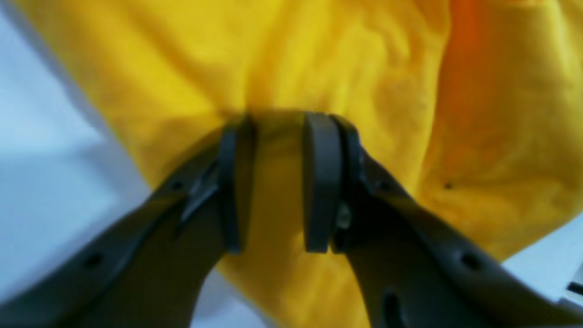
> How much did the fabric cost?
I can't tell its price from the photo.
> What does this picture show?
It shows a close, blurry view of two dark gripper fingers over a wrinkled yellow cloth on a pale surface.
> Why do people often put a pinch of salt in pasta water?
To season the pasta.
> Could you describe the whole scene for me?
A rumpled yellow cloth lies across a pale, whitish surface, with folds and an orange-tinted shadowy area toward the upper right. Two dark gripper fingers reach in from the bottom of the view, over the cloth. The picture is rather blurry.
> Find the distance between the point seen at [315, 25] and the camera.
approximately 0.118 m
